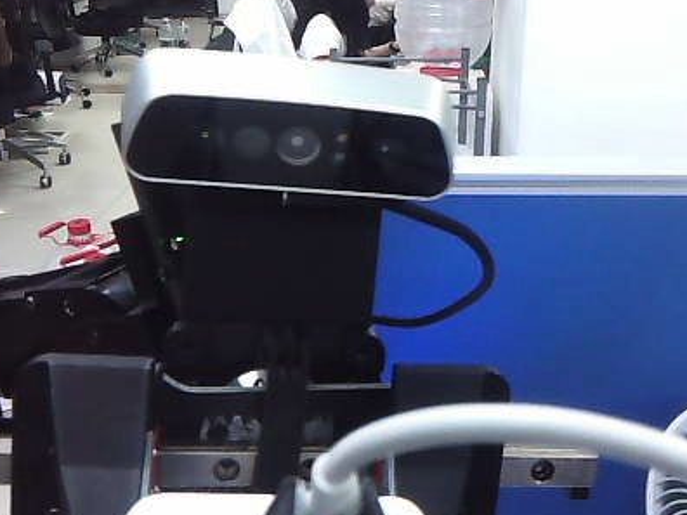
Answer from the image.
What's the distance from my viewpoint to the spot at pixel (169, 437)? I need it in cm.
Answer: Close to 20.2 centimetres.
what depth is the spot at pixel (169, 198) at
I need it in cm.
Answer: Around 19.6 centimetres.
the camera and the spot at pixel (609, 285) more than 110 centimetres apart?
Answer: nope
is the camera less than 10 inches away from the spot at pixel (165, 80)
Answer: yep
